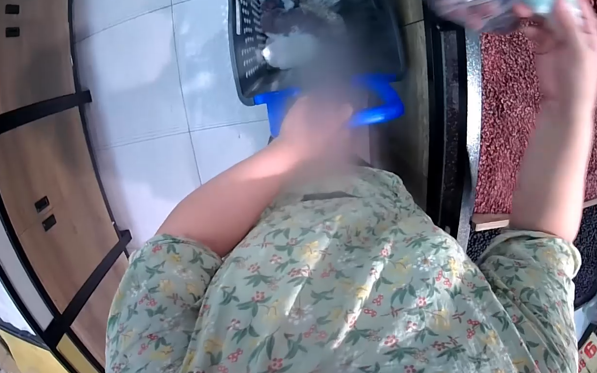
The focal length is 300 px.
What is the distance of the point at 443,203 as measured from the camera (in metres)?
0.56

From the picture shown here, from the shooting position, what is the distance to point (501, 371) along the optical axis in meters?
0.14

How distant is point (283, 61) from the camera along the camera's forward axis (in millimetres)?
968

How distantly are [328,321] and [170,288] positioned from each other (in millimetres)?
134

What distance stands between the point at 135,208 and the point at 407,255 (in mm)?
1626

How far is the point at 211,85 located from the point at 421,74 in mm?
972

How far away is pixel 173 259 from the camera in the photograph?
25.3 cm

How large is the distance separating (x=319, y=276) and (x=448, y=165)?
43.2cm

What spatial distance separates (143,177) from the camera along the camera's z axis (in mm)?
1431

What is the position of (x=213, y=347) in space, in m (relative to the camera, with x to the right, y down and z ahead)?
(-0.057, 0.106, 0.170)

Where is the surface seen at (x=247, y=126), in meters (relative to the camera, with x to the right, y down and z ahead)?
(-0.229, -0.267, 1.307)

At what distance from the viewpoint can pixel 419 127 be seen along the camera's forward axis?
24.94 inches

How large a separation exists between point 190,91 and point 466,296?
4.420ft

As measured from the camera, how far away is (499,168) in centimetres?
43.6

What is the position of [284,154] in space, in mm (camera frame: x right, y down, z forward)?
(-20, -43, 405)

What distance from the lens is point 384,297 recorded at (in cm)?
21.0

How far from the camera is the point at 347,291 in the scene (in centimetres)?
22.1
